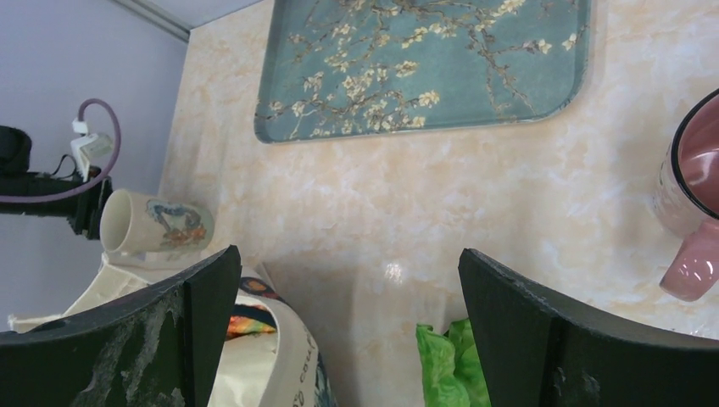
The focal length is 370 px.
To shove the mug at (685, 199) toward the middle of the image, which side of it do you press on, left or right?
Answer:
right
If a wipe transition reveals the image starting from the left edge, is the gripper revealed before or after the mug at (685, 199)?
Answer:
before
